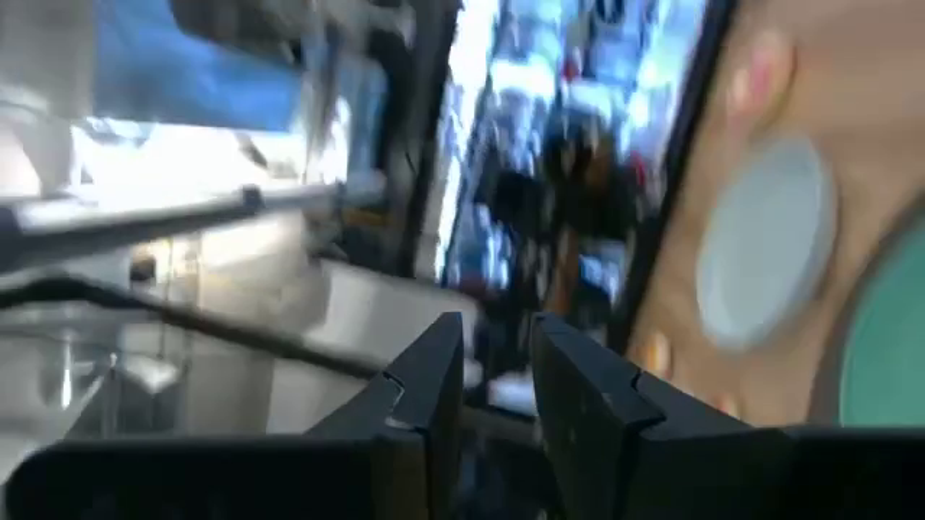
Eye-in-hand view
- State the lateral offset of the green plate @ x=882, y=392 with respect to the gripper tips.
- Right: 22.0cm
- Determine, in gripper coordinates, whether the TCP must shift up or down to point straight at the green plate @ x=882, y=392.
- Down
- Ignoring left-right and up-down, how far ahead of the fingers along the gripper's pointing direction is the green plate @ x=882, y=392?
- 11.9cm
